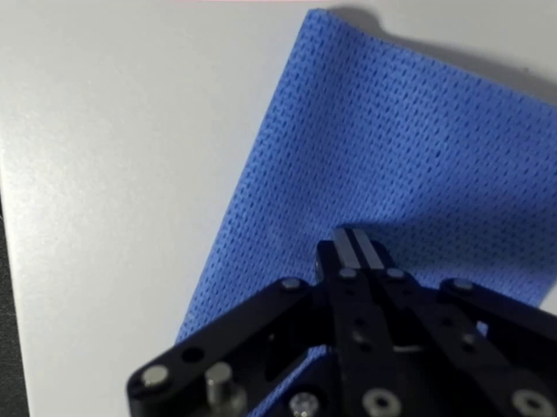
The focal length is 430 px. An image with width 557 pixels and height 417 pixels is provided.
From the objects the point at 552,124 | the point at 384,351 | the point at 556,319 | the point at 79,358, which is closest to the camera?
the point at 384,351

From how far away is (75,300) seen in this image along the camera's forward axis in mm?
194

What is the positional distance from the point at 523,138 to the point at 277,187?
0.09 metres

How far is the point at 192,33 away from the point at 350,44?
0.06 meters

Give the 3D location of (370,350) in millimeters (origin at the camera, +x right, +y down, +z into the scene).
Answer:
(20, 31, 91)

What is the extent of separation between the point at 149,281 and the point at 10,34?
0.376 feet

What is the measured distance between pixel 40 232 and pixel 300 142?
0.12 m

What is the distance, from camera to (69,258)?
18.9 cm

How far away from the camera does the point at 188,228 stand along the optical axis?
0.604 feet

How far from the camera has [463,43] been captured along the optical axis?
162 millimetres

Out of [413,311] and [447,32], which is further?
[447,32]

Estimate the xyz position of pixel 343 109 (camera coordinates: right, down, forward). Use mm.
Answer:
(24, -37, 160)

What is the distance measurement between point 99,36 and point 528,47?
16.5cm

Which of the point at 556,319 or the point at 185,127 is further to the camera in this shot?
the point at 185,127

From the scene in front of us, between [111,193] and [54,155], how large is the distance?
28 mm

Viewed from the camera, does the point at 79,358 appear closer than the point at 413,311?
No

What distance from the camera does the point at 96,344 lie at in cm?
19.9

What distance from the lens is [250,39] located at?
0.17m

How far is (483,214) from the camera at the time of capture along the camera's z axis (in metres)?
0.17

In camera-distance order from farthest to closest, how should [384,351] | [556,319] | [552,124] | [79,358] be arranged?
1. [79,358]
2. [552,124]
3. [556,319]
4. [384,351]

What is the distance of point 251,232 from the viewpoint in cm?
17.4

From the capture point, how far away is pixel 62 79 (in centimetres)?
17.1

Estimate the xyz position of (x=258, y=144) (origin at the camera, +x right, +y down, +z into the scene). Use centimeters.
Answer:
(-0.8, -2.5, 16.4)
